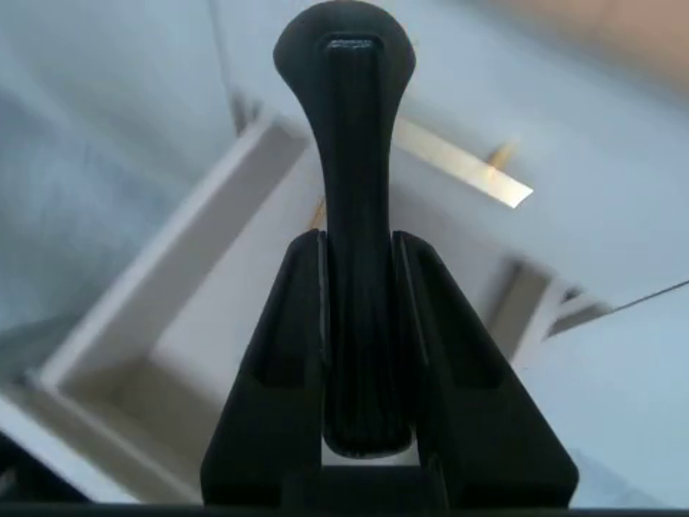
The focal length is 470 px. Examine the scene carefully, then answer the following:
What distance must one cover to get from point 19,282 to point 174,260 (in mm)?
665

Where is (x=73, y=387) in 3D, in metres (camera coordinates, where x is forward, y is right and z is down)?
(0.414, -0.244, 0.116)

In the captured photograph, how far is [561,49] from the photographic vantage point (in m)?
0.234

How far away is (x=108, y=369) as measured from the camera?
0.455 meters

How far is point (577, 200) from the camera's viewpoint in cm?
32.9

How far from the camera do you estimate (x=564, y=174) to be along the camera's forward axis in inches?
12.39

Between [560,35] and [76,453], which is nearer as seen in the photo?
[560,35]

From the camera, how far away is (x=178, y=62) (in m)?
0.445

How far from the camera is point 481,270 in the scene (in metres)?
0.623

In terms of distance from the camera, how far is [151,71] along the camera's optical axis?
19.23 inches

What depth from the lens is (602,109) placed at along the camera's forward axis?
256mm

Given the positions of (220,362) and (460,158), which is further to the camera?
(220,362)

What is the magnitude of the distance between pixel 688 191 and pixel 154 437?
1.700ft

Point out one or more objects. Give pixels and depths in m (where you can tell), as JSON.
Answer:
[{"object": "drawer", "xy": [155, 331], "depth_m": 0.503}, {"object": "utensil", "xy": [349, 171]}]

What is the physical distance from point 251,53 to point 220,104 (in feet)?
0.360

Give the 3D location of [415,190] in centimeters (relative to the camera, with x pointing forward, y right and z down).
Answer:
(42.5, 6.4, -6.1)

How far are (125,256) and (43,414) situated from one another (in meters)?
0.609

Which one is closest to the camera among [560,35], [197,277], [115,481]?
[560,35]
